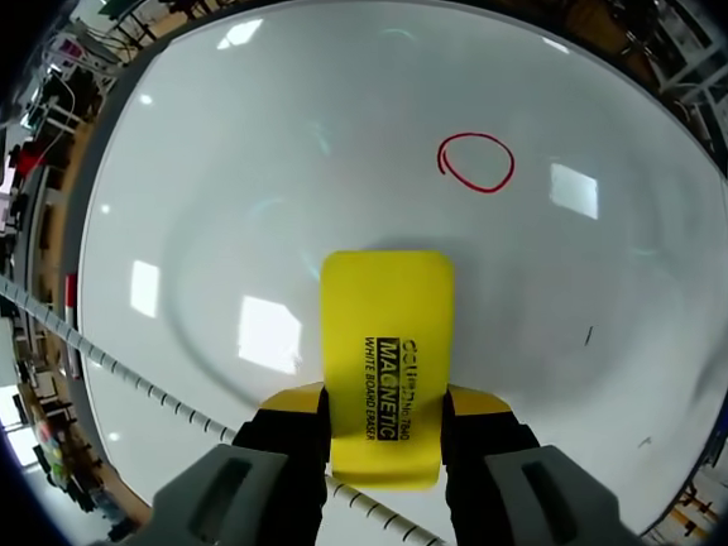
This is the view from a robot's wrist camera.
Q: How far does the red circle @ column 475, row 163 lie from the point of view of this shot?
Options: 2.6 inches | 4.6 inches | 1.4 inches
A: 4.6 inches
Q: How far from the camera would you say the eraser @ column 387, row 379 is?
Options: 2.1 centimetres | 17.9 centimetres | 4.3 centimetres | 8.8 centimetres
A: 8.8 centimetres
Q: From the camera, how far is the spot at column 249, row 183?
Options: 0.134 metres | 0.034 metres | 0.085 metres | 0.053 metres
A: 0.134 metres
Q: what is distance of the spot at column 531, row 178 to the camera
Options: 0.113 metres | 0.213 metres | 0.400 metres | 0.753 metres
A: 0.113 metres
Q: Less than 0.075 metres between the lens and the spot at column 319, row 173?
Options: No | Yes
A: No
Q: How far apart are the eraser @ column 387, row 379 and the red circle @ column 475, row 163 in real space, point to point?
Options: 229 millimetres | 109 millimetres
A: 109 millimetres
